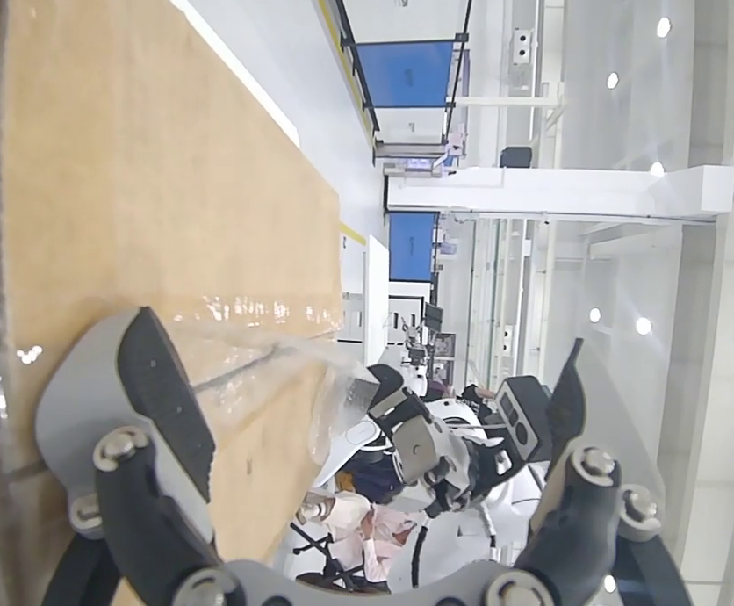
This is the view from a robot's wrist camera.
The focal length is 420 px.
Now find how far the spot at (x=385, y=25) is from the spot at (x=21, y=0). [m] Leave out the unit.
Answer:
4.15
Hey, which is nearer the camera, the spot at (x=385, y=25) or the spot at (x=478, y=343)?
Answer:
spot at (x=385, y=25)
Could you figure out which of the spot at (x=680, y=311) and the spot at (x=21, y=0) is farther away?
Answer:
spot at (x=680, y=311)
